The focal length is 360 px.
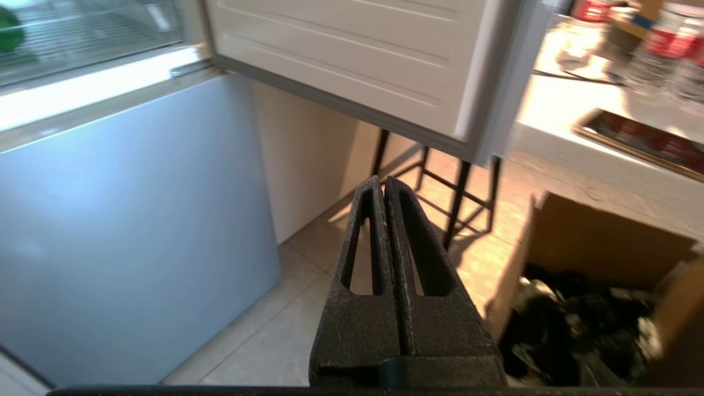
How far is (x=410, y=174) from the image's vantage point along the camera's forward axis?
1729 mm

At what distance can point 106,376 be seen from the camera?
2.745ft

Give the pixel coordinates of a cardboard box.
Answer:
(599, 263)
